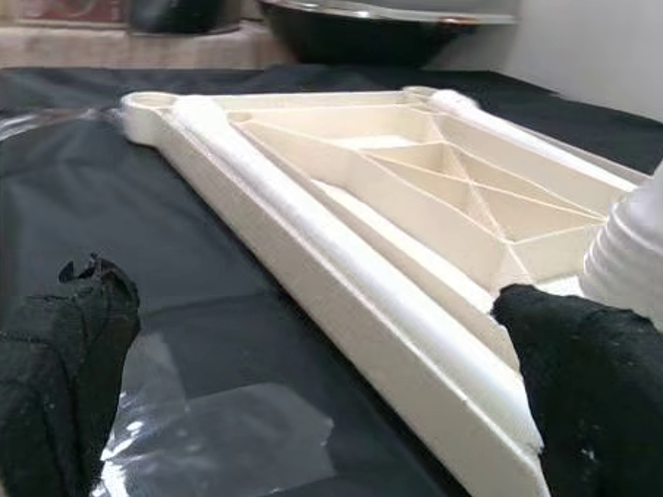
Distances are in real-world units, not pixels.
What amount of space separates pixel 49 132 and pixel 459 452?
1.419 ft

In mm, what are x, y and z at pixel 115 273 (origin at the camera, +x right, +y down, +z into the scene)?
(-35, 4, 96)

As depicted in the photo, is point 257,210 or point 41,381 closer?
point 41,381

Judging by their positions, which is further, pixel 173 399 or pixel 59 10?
pixel 59 10

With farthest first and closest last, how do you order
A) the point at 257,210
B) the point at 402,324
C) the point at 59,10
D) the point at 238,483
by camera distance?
the point at 59,10 → the point at 257,210 → the point at 402,324 → the point at 238,483

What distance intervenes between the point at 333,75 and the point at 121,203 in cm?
48.4

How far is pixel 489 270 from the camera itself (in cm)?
36.1

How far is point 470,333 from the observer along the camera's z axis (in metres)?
0.288

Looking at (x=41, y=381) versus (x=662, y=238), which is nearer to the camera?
(x=41, y=381)

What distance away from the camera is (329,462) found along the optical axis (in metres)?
0.236

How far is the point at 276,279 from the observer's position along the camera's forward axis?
1.134 ft

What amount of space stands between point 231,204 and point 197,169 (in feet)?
0.196

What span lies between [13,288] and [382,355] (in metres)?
0.194

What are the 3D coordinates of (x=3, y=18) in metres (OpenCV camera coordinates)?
(-0.523, -0.368, 0.902)

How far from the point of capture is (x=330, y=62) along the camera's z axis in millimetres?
911

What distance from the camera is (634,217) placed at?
234 millimetres

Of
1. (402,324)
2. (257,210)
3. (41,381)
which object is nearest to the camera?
(41,381)

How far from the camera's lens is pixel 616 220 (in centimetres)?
24.3

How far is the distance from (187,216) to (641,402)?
355 mm

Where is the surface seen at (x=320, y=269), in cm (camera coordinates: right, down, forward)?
(-0.6, 1.1, 31.2)

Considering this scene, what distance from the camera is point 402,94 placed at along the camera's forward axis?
0.652 m

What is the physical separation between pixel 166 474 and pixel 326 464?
61mm

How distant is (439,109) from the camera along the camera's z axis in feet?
2.051
